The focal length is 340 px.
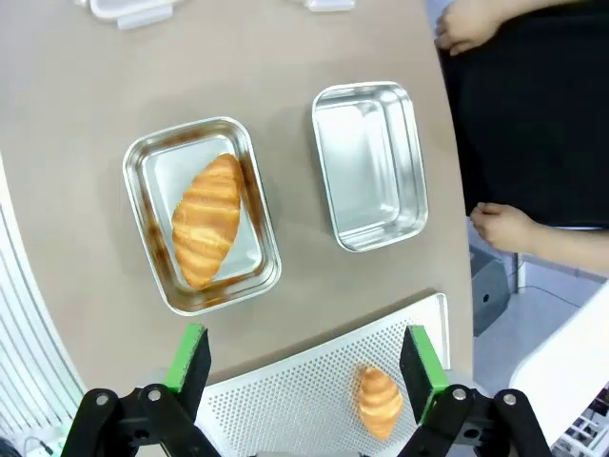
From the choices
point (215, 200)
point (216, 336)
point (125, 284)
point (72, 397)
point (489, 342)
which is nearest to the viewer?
point (215, 200)

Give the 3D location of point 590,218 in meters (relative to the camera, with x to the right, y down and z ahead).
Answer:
(0.463, -0.027, 0.422)

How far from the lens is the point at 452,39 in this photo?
499mm

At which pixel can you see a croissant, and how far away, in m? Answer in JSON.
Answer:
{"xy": [379, 399], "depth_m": 0.455}

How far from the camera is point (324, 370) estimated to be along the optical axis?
0.461 metres

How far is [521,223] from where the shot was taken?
0.535 meters

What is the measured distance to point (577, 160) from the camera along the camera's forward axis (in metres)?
0.397

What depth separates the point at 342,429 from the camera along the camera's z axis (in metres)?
0.491

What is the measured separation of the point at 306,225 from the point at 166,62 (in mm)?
256

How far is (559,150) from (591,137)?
66 millimetres

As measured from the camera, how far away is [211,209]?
0.335m

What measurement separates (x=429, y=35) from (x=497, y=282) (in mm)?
1071

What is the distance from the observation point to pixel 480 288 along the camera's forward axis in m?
1.167

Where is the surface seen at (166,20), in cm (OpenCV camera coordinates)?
(-16.1, -24.8, 32.1)

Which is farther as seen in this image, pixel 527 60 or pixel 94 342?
pixel 527 60

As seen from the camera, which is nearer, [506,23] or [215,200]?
[215,200]

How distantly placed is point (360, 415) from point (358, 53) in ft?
1.712

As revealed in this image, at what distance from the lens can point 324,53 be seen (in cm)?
38.6
